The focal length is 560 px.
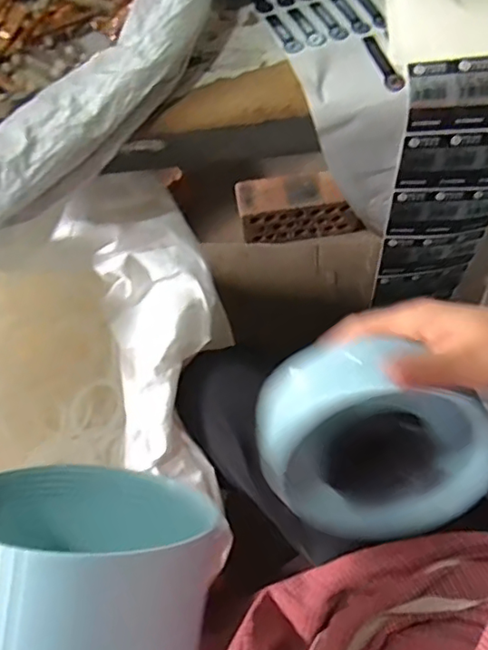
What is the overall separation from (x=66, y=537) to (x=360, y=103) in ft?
1.20

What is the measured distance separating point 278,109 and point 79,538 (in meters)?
0.33

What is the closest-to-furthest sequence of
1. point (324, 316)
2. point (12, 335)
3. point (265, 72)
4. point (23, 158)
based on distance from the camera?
point (23, 158)
point (265, 72)
point (12, 335)
point (324, 316)

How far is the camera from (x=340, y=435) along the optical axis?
0.33 meters

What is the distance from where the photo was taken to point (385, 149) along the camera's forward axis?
1.467 ft

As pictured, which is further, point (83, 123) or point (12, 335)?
point (12, 335)

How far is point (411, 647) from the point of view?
0.37 m

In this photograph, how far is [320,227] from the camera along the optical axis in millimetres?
1168

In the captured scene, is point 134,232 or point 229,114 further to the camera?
point 134,232

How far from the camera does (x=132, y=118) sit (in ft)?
1.35

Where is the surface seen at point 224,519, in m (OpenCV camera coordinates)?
(-0.016, 0.172, 0.496)

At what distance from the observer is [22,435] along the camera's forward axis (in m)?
0.55

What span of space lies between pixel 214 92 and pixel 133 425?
0.28 m

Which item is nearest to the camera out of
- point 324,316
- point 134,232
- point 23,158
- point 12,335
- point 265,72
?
point 23,158

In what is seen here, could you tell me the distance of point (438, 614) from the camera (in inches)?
14.48

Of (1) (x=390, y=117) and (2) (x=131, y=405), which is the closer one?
(1) (x=390, y=117)

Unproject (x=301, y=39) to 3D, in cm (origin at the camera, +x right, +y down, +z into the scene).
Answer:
(4.6, -22.3, 44.0)

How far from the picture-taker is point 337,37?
0.44 m

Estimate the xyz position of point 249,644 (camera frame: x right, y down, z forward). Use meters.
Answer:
(0.005, 0.244, 0.427)

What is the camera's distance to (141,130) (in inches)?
16.73

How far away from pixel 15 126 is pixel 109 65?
7.7cm

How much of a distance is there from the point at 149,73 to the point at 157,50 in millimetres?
17

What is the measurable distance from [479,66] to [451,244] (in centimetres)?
17.4
